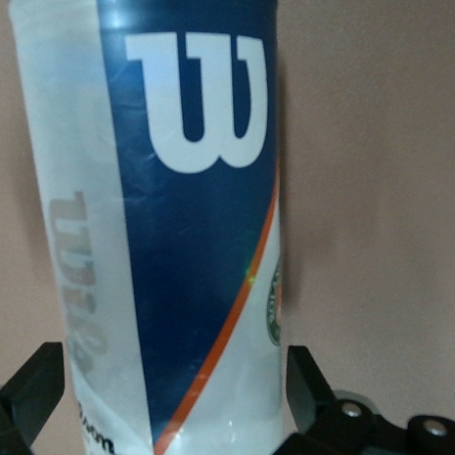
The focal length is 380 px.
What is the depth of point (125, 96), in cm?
8.6
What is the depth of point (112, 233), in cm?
9.5
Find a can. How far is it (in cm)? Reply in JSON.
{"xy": [150, 80], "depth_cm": 8.6}
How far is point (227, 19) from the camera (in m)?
0.088
